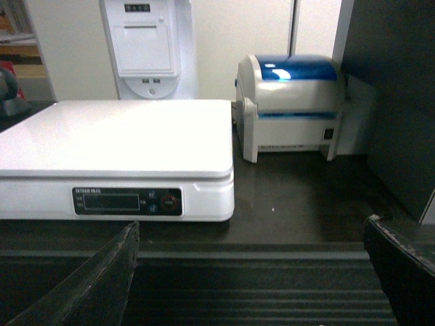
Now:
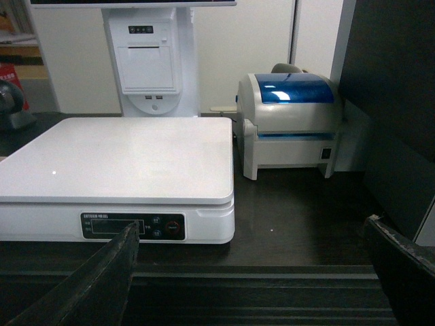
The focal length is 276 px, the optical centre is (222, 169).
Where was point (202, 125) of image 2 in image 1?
[200, 105]
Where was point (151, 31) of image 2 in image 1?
[148, 9]
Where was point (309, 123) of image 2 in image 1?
[311, 102]
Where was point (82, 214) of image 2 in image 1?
[74, 189]
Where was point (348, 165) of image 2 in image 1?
[351, 148]
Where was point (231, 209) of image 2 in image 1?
[230, 184]
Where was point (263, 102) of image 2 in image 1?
[263, 79]
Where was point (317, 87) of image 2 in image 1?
[318, 66]
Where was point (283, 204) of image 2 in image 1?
[284, 185]
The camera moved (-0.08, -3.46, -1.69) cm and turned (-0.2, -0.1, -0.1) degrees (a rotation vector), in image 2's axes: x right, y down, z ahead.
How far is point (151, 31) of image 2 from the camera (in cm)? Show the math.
Match in image 1: (148, 9)
Lens distortion: small
Corrected for the turn = (148, 9) rotated by (0.2, 0.1, 0.1) degrees = (149, 8)
Disparity in y = 8 - 31 = -23 px
Pixels from centre = 8 - 169 = -161 px
Depth = (focal length * move down - pixels from centre * move ahead) / disparity = (276 * (-3.46) - (-161) * (-1.69)) / (-23) = (-954.96 - 272.09) / (-23) = -1227.05 / (-23) = 53.4 cm
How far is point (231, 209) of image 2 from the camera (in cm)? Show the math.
Match in image 1: (230, 184)
Lens distortion: small
Corrected for the turn = (230, 184) rotated by (0.2, 0.1, 0.1) degrees = (230, 183)
Disparity in y = 183 - 209 = -26 px
Pixels from centre = 183 - 169 = 14 px
Depth = (focal length * move down - pixels from centre * move ahead) / disparity = (276 * (-3.46) - 14 * (-1.69)) / (-26) = (-954.96 - (-23.66)) / (-26) = -931.3 / (-26) = 35.8 cm
